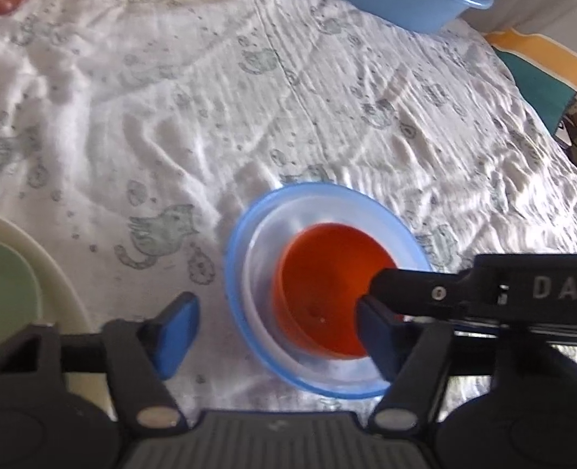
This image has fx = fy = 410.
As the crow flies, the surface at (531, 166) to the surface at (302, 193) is 337 mm.
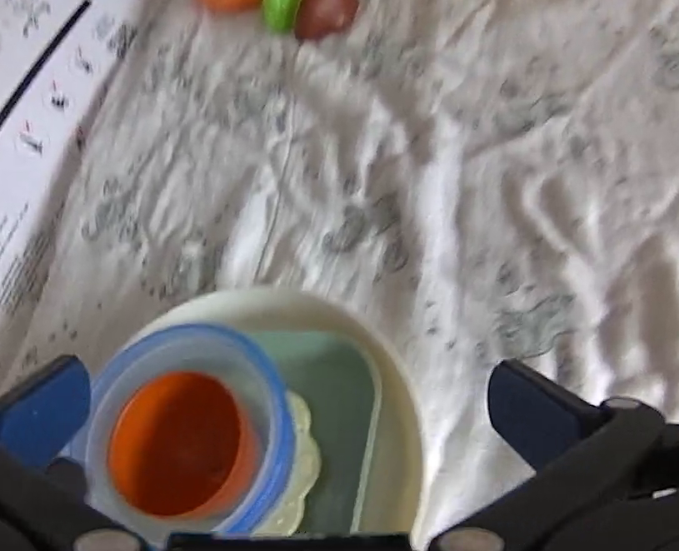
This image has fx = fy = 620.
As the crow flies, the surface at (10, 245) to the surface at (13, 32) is 207 mm.
